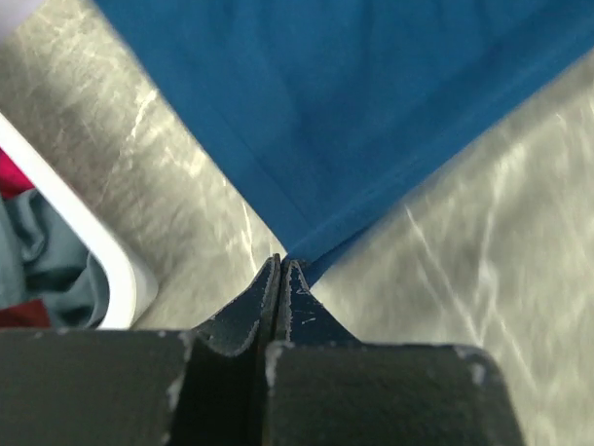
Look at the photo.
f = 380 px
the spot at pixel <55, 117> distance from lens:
13.5 inches
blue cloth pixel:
<340, 94>
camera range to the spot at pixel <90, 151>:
13.1 inches
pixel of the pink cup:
not in this picture
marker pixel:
no marker in this image
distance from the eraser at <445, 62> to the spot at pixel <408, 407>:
not found
